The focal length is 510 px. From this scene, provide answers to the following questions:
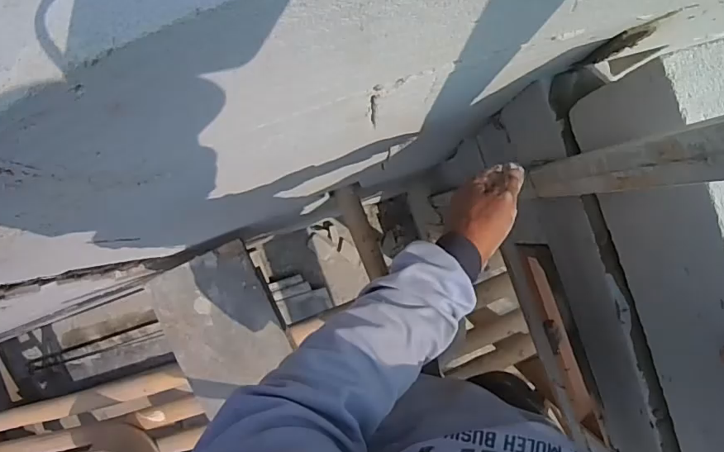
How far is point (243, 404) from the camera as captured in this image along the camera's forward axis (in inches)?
12.22

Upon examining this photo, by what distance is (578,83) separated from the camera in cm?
54.5

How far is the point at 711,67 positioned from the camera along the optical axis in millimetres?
336

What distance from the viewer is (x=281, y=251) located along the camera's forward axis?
2710 millimetres

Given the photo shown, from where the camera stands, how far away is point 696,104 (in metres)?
0.334

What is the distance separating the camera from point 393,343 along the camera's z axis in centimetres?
37.5

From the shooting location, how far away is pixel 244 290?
115.3 centimetres

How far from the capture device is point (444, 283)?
40.6 centimetres
